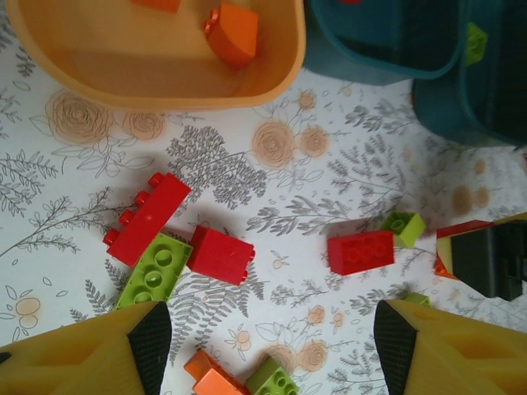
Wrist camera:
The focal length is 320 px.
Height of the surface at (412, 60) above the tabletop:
2.2 cm.
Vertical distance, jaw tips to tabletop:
16.6 cm.
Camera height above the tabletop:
25.0 cm.
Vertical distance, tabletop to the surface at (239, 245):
3.1 cm.
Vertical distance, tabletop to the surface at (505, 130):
2.3 cm.
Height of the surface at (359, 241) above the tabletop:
2.1 cm.
